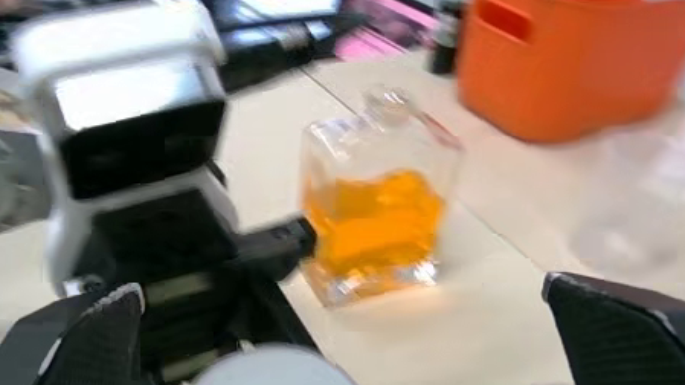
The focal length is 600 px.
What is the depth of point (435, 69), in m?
0.75
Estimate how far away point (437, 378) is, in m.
0.37
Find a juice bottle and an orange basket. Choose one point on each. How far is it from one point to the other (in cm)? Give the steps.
Juice bottle: pixel (380, 167), depth ≈ 37.9 cm
Orange basket: pixel (539, 58), depth ≈ 55.9 cm
Difference in the image plane ≈ 22.1 cm
Depth difference = 55.9 - 37.9 = 18.0 cm
Total distance = √(difference in the image plane² + depth difference²) = √(22.1² + 18.0²) = 28.5 cm
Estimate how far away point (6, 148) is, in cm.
21.9
